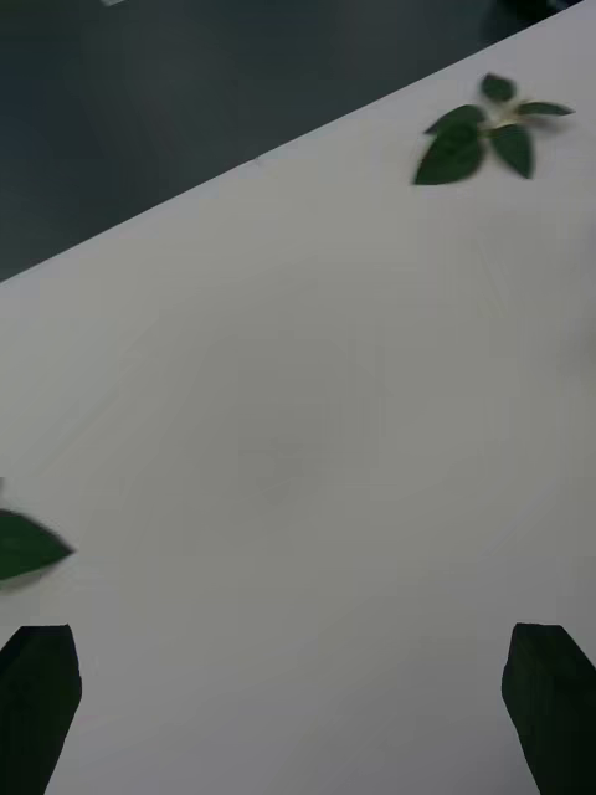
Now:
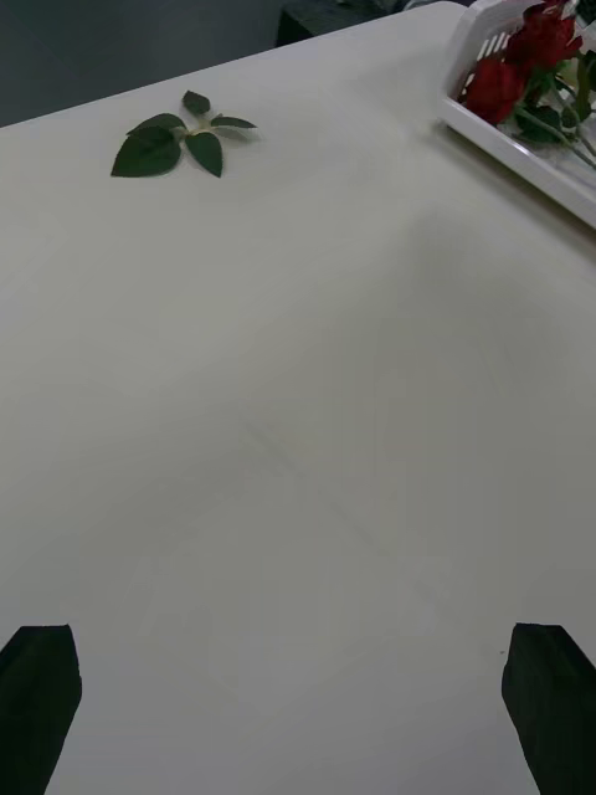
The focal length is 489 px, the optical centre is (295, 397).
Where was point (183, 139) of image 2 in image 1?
[487, 135]
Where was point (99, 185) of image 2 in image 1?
[400, 197]
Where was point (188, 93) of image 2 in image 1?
[488, 77]
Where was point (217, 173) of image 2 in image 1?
[527, 175]
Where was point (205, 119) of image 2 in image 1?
[509, 108]
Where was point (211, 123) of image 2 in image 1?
[516, 112]
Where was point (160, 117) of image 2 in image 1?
[460, 110]
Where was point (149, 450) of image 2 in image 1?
[478, 518]
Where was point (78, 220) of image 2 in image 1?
[383, 239]
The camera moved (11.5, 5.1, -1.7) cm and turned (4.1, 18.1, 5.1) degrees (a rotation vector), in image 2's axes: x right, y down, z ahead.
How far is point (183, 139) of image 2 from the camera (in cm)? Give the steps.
In image 1: (487, 135)
Lens distortion: small
Corrected for the turn = (487, 135) rotated by (-4.1, -18.1, -5.1) degrees = (300, 185)
Shift in x = 300 - 183 = 117 px
Pixels from centre = 300 - 295 = 5 px
Depth = (focal length × move right - pixels from centre × move ahead) / shift = (489 × 11.5 - 5 × (-1.7)) / 117 = (5623.5 - (-8.5)) / 117 = 5632 / 117 = 48.1 cm
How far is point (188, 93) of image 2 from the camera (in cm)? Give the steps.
In image 1: (488, 77)
Lens distortion: too large to triangulate
Estimated depth ≈ 50.7 cm
